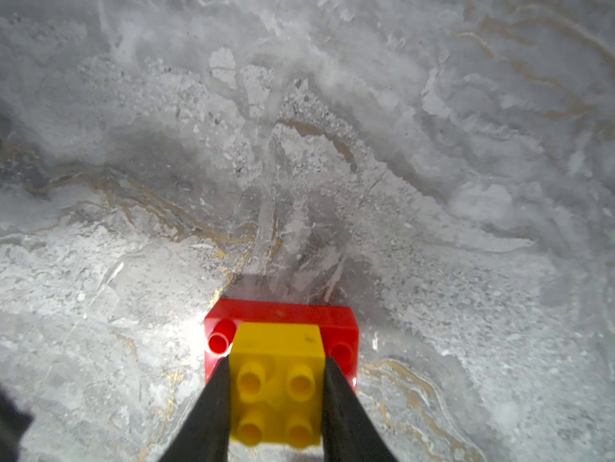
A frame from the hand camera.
Question: What distance is the spot at pixel (57,224) from the camera at? Use m. Just the number.
Answer: 0.112

Question: Please compute the straight-line distance between the spot at pixel (57,224) and the spot at pixel (90,397). Use m. Just the number.
Answer: 0.086

Question: Estimate the distance between the camera and the spot at pixel (90,397). Use m. Just the number.
Answer: 0.126

Question: What is the depth value of the spot at pixel (529,138)? Use m. Just the number.
Answer: 0.112

Question: Estimate depth: the spot at pixel (152,309). Use m. Just the number.
Answer: 0.119

Question: the depth at the spot at pixel (180,179)? Use m. Just the number.
Answer: 0.111

Question: Depth of the spot at pixel (455,303) from the viewer? Use m. Just the number.
Answer: 0.121

Question: How far away does the spot at pixel (175,358) sit from the point where this was shot? Use m. Just the number.
Answer: 0.123

